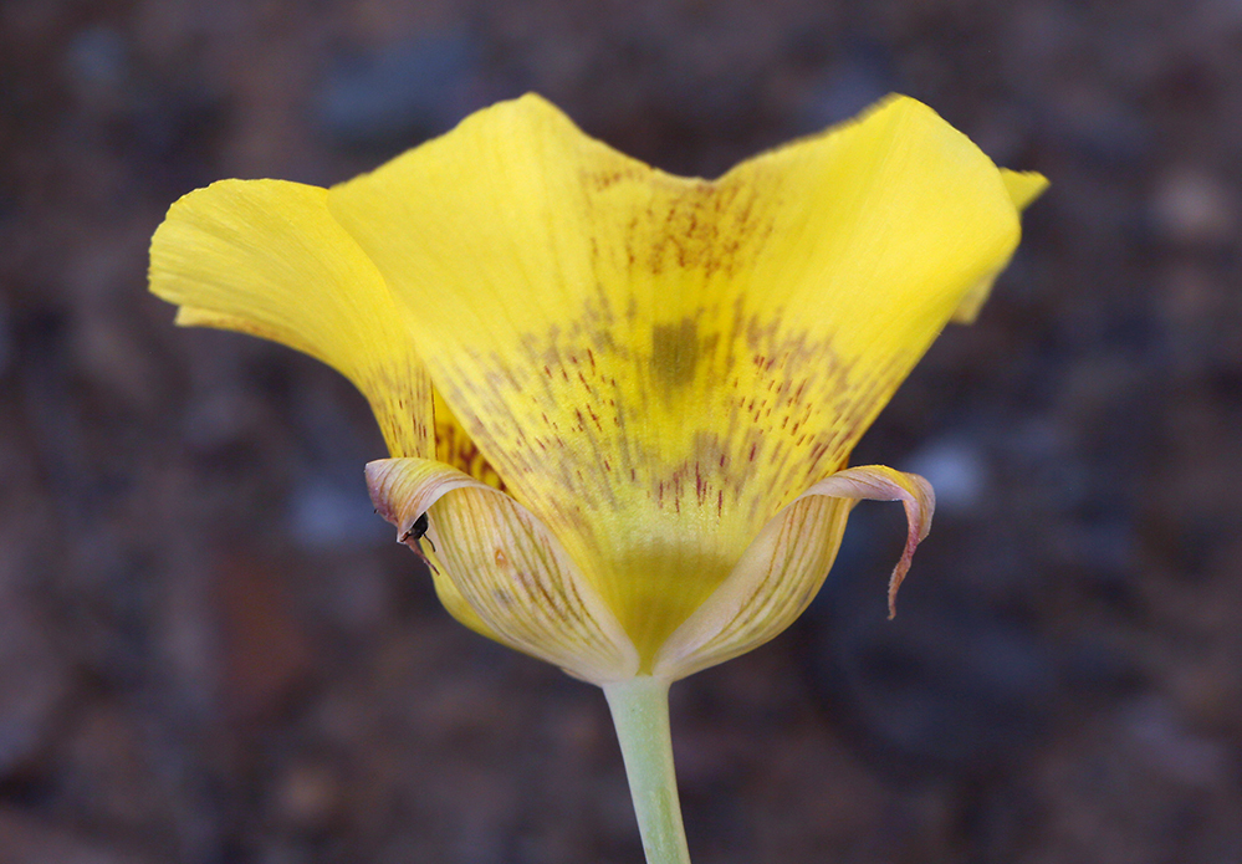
Can you estimate how wide the curled sepal at (792,567) actually is (meters)?
0.01 m
How far does the camera sit from the yellow flower?
A) 0.09 m
B) 0.14 m
A)
How far is the curled sepal at (792,567) from me, looking through this camera?
A) 0.06 m
B) 0.21 m
C) 0.09 m
D) 0.14 m
C)
